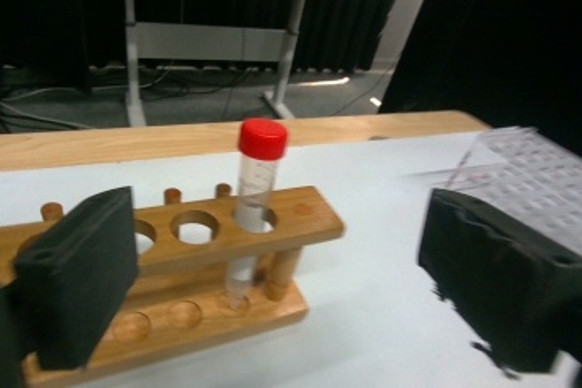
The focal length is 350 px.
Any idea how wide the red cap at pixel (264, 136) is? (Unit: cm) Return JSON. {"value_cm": 1.9}
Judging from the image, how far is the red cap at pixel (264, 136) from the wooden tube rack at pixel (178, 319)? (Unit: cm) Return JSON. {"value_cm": 12.2}
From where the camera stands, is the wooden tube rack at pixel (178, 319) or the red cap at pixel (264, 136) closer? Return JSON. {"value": "red cap"}
